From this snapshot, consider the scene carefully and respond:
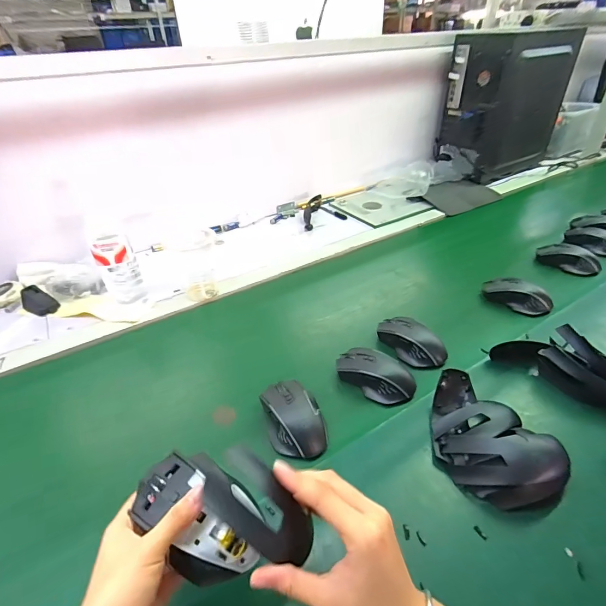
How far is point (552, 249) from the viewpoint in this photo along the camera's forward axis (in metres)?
0.787

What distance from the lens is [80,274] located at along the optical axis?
2.397ft

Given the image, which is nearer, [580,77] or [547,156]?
[547,156]

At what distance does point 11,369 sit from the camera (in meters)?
0.607

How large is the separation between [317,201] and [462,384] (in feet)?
2.381

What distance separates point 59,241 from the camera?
81.3 centimetres

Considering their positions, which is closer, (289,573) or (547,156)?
(289,573)

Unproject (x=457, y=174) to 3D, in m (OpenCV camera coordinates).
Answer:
(0.491, -0.408, 1.173)

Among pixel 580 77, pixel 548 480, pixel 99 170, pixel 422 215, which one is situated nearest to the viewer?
pixel 548 480

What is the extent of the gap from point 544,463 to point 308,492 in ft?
0.926

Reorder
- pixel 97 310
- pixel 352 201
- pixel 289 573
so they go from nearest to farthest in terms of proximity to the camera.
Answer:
1. pixel 289 573
2. pixel 97 310
3. pixel 352 201

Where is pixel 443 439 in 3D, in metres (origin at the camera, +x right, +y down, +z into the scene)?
(0.170, 0.165, 0.445)

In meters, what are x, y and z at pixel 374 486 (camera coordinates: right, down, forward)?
(0.082, 0.209, 0.420)

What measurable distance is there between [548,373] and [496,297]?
21.3 centimetres

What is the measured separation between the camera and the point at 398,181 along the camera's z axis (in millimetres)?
1188

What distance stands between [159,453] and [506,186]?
49.66 inches

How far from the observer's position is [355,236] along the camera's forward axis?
0.919 meters

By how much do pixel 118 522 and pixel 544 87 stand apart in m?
1.383

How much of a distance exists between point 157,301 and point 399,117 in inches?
35.02

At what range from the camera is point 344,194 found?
1.138 metres

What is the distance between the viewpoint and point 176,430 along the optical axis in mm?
871

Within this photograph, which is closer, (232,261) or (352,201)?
(232,261)

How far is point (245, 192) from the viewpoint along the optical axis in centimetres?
99.3
